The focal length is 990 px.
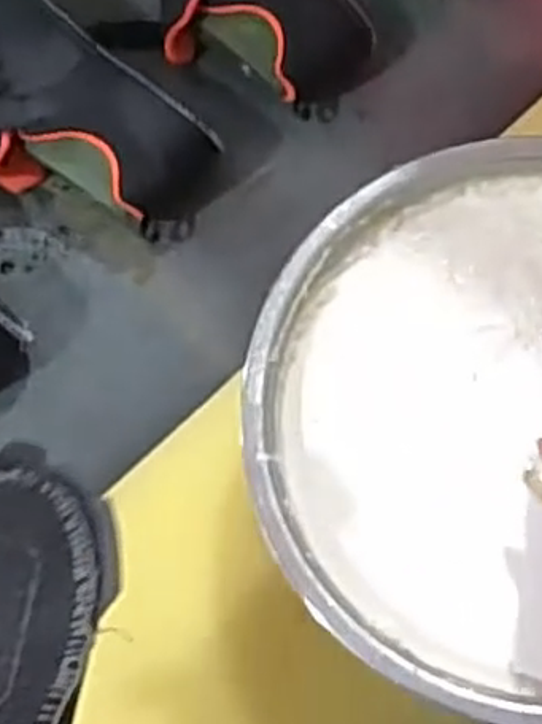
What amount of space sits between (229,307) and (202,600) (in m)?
0.22

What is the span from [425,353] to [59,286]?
0.993ft

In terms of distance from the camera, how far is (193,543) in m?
0.62

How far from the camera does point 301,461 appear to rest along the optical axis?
56.8 cm

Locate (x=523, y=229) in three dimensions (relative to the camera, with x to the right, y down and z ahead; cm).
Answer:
(15.8, -8.3, 61.1)

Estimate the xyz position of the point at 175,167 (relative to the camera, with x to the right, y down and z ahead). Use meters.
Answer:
(-0.067, -0.139, 0.720)

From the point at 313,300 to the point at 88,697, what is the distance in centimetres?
26.6

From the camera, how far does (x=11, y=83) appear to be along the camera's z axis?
0.74 m

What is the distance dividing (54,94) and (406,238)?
0.28 m

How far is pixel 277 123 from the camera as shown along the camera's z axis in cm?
78.1

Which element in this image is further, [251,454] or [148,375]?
[148,375]

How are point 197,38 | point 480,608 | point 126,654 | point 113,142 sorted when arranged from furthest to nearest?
point 197,38 > point 113,142 > point 126,654 > point 480,608

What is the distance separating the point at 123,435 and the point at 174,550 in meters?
0.12

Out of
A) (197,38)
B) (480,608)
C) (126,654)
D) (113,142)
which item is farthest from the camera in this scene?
(197,38)

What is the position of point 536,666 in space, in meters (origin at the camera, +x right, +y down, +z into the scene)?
(0.140, 0.161, 0.513)

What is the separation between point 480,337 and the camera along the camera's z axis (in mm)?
587

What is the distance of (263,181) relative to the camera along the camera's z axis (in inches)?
30.08

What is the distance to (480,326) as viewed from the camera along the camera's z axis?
1.934ft

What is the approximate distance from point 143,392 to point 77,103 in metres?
0.21

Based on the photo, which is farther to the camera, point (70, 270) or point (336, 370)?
point (70, 270)

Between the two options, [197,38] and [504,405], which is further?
[197,38]

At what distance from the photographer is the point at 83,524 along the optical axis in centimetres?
44.6

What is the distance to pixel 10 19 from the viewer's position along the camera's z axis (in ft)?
2.43
